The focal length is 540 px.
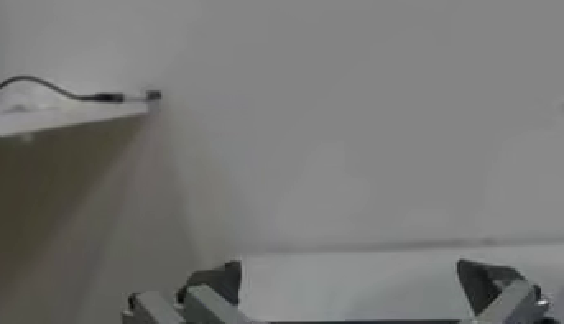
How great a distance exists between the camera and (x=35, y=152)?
2.427 feet

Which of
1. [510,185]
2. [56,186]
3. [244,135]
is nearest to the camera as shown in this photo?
[510,185]

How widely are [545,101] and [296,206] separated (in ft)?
1.055

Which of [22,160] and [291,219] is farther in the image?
[22,160]

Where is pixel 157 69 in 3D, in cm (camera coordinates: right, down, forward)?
(-15.6, -11.7, 69.4)

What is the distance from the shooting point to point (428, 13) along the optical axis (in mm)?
613

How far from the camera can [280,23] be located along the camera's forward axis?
652 mm

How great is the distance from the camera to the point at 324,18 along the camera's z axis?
64.0 cm

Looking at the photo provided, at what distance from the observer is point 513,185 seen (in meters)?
0.622

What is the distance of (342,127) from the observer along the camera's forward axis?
25.81 inches

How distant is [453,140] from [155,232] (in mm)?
398

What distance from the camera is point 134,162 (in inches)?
28.22

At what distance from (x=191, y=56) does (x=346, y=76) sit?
195 millimetres

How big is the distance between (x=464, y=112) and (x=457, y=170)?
69 millimetres

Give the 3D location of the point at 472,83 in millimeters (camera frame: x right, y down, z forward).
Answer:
(224, -92, 614)

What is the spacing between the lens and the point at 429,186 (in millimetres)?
644

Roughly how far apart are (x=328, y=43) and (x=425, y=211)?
0.235 m

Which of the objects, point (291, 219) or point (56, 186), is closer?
point (291, 219)

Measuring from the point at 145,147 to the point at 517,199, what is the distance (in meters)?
0.467

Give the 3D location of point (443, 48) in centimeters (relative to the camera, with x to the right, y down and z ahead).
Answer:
(18.9, -13.3, 61.5)

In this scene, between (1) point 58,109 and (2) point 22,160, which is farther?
(2) point 22,160

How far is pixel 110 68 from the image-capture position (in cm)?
70.6

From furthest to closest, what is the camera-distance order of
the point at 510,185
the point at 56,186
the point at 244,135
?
the point at 56,186, the point at 244,135, the point at 510,185
